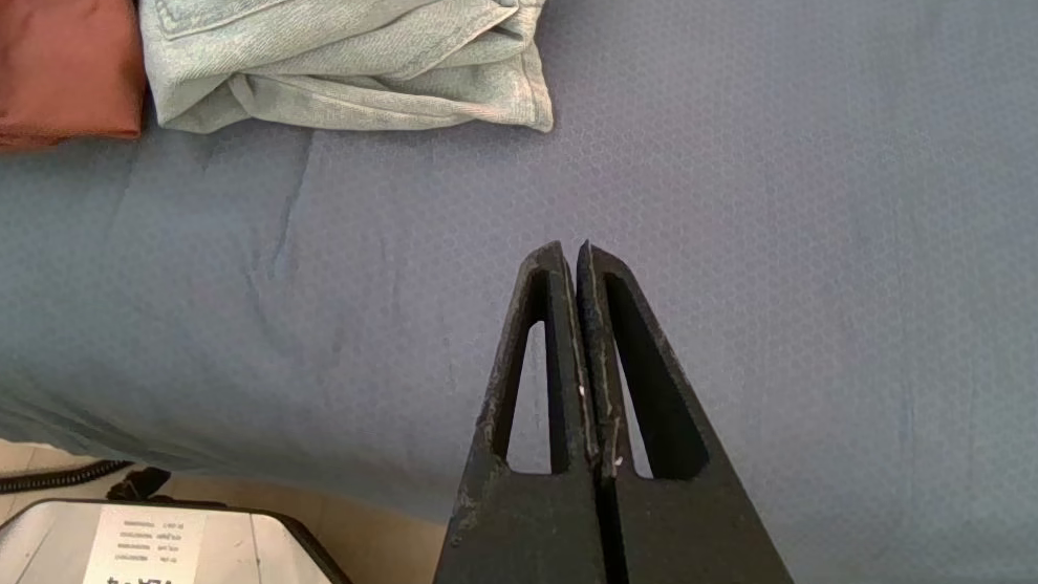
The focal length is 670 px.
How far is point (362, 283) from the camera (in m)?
0.480
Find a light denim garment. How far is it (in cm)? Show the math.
Pixel: (340, 11)
Endpoints: (139, 13), (539, 13)
Apparent span = 539 - 139 = 400 px
Actual span ~ 27.2 cm
Distance = focal length * actual span / apparent span = 670 * 27.2 / 400 = 45.6 cm
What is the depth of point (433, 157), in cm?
50.7
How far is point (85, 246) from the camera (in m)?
0.483
